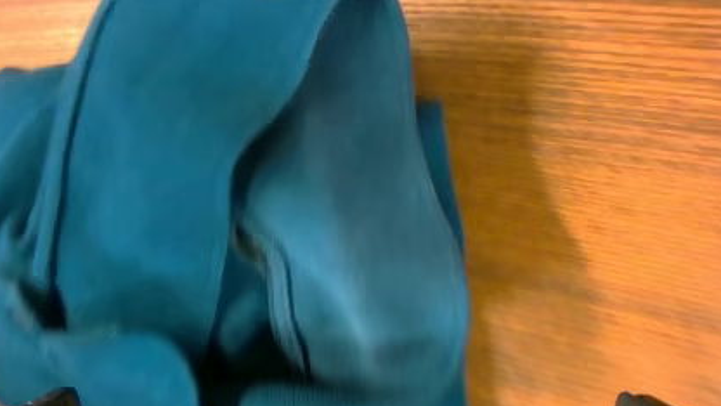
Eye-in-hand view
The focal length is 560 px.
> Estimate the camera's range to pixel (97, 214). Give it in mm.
about 192 mm
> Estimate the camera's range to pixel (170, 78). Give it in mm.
about 170 mm
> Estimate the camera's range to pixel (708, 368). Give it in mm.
about 180 mm
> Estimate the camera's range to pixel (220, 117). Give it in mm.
about 163 mm
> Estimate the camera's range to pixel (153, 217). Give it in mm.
about 181 mm
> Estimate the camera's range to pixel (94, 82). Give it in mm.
about 183 mm
